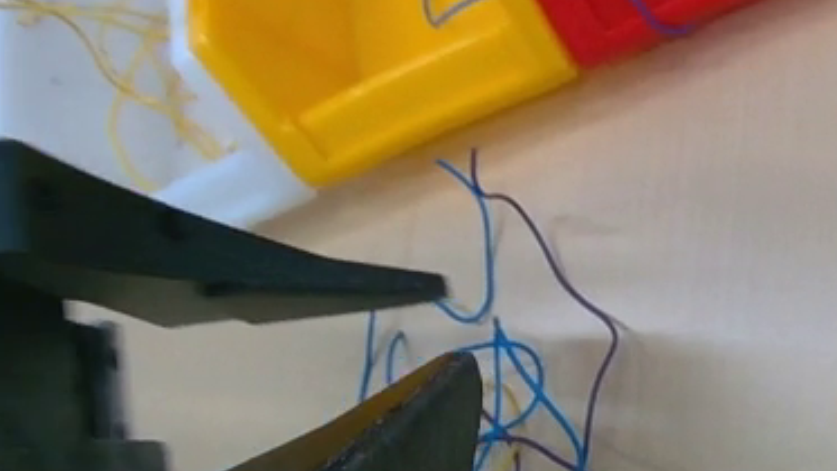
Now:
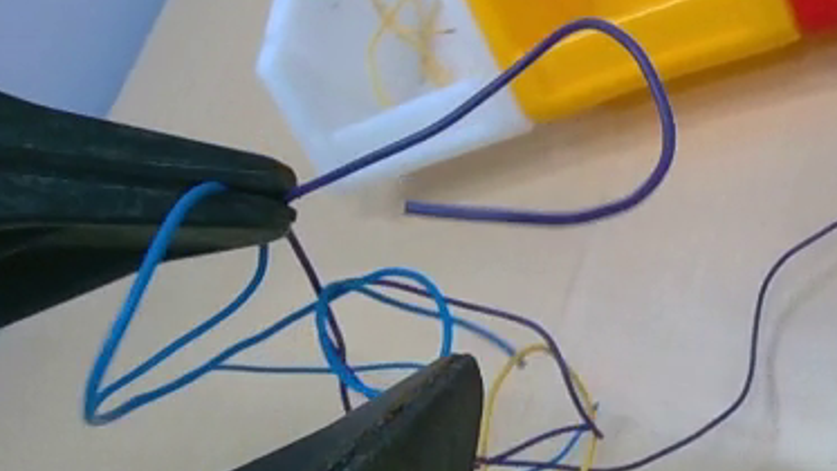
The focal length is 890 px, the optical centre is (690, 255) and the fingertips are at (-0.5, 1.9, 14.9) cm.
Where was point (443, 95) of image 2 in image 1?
[210, 172]
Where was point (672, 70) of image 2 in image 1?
[455, 119]
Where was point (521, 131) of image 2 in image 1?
[306, 198]
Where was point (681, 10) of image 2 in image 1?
[453, 58]
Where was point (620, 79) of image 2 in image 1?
[402, 135]
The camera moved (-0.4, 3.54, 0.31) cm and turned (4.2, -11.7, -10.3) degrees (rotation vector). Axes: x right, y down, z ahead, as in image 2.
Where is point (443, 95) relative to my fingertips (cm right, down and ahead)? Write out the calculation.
In image 1: (210, 172)
Lens distortion: small
Corrected for the turn = (210, 172) rotated by (-4.2, 11.7, 10.3) degrees = (440, 180)
Disparity in y = 180 - 95 = 85 px
Pixels from centre = 180 - 255 = -75 px
Depth = (focal length * move down - pixels from centre * move ahead) / disparity = (890 * 3.54 - (-75) * 0.31) / 85 = (3150.6 - (-23.25)) / 85 = 3173.85 / 85 = 37.3 cm
Right of the camera = (x - centre x) * depth / focal length = (443 - 690) * 37.3 / 890 = -10.4 cm
Down from the camera = (y - centre y) * depth / focal length = (95 - 255) * 37.3 / 890 = -6.7 cm
Offset = (right, down, depth) - fingertips = (-10.4, -6.7, 37.3) - (-0.5, 1.9, 14.9) = (-9.9, -8.6, 22.4) cm
Would the fingertips close on that exact spot? no
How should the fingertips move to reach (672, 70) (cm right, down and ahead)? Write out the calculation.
In image 1: (455, 119)
Lens distortion: small
Corrected for the turn = (455, 119) rotated by (-4.2, 11.7, 10.3) degrees = (663, 166)
Disparity in y = 166 - 70 = 96 px
Pixels from centre = 166 - 255 = -89 px
Depth = (focal length * move down - pixels from centre * move ahead) / disparity = (890 * 3.54 - (-89) * 0.31) / 96 = (3150.6 - (-27.59)) / 96 = 3178.19 / 96 = 33.1 cm
Right of the camera = (x - centre x) * depth / focal length = (672 - 690) * 33.1 / 890 = -0.7 cm
Down from the camera = (y - centre y) * depth / focal length = (70 - 255) * 33.1 / 890 = -6.9 cm
Offset = (right, down, depth) - fingertips = (-0.7, -6.9, 33.1) - (-0.5, 1.9, 14.9) = (-0.2, -8.8, 18.2) cm
Would the fingertips close on that exact spot? no
